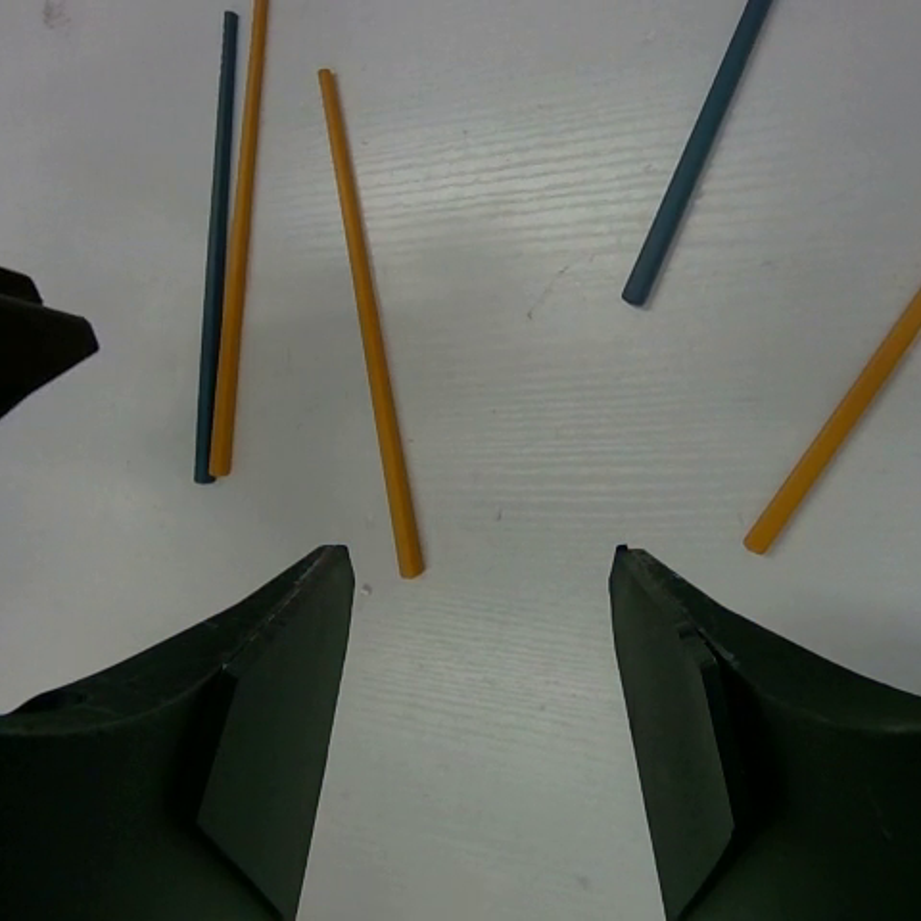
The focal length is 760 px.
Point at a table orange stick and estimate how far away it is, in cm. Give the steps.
Pixel: (350, 196)
Edge pixels: (329, 72), (413, 576)
Size in pixels = √((413 − 329)² + (576 − 72)²) = 511 px
Actual size ≈ 18.5 cm
Depth = focal length × actual size ÷ size in pixels = 760 × 18.5 ÷ 511 = 27.5 cm
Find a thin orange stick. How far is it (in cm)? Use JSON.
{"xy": [242, 212], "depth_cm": 29.5}
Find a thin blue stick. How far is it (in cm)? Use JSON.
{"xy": [689, 167], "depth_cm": 22.0}
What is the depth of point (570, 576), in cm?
25.1
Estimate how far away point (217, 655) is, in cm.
8.9
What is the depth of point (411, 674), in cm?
28.2
